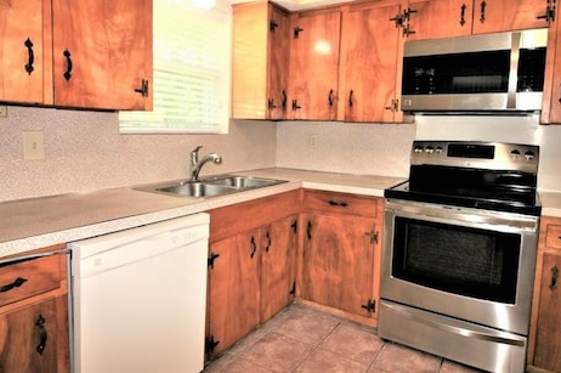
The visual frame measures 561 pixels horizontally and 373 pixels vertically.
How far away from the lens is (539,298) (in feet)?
6.66

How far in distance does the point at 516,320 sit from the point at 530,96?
1.25m

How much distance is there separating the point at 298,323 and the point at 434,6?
2.27 metres

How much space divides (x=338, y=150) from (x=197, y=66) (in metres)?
1.30

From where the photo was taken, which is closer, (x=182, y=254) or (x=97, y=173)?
(x=182, y=254)

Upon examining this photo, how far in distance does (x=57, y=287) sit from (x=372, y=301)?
6.08 feet

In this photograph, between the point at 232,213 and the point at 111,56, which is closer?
the point at 111,56

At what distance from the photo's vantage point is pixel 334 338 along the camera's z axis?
2459 millimetres

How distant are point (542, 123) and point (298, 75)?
1.69 meters

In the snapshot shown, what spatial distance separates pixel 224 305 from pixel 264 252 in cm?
43

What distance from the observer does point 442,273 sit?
87.7 inches

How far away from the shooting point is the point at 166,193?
6.89ft

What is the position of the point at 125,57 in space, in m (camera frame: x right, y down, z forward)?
(-0.74, -0.62, 1.85)

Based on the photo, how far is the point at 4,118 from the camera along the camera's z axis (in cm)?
173

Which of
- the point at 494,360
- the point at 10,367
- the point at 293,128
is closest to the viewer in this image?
the point at 10,367

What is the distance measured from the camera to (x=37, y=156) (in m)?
1.86

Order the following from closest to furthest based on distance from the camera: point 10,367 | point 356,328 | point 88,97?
point 10,367
point 88,97
point 356,328

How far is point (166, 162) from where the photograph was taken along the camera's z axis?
2.51 m

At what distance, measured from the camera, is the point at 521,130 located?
248 cm

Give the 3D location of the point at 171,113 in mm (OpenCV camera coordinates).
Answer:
(-722, -488, 2590)

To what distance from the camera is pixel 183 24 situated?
2.60 metres

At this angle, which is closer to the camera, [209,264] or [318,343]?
[209,264]

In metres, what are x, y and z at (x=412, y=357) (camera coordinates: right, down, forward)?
(0.78, 1.00, 2.28)
